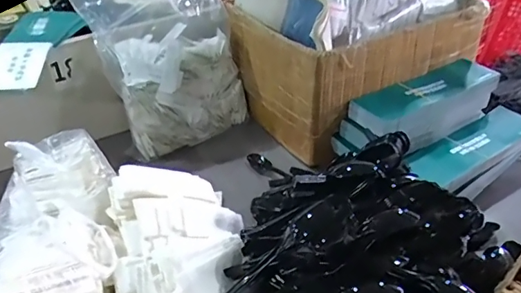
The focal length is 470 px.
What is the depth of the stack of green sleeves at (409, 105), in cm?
81.9
